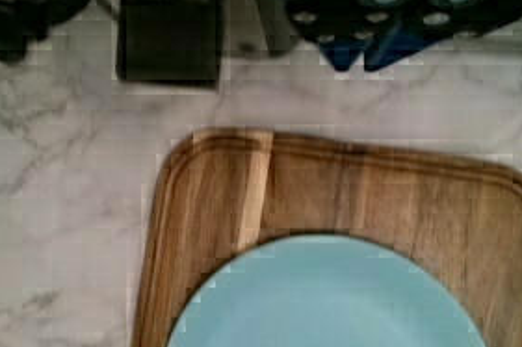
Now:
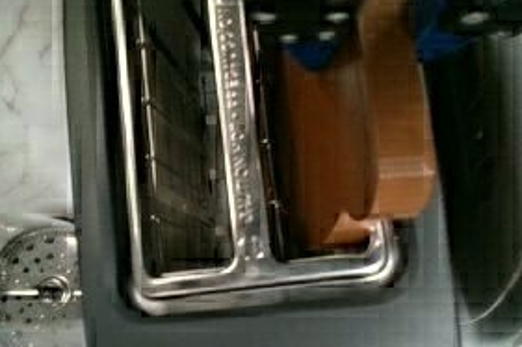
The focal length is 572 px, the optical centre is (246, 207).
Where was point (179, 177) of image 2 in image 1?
out of view
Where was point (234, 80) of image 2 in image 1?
out of view
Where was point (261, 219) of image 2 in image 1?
out of view
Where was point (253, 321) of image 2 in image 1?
out of view
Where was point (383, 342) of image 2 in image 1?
out of view
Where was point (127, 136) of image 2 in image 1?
out of view
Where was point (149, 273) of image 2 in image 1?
out of view
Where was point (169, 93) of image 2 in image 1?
out of view
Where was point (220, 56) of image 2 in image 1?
out of view
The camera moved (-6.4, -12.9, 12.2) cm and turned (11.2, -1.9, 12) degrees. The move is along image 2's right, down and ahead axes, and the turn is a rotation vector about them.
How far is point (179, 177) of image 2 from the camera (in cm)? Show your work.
Match in image 1: out of view, so can't triangulate
Depth ≈ 28.3 cm
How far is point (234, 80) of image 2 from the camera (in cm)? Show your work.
Match in image 1: out of view, so can't triangulate
Depth ≈ 21.8 cm
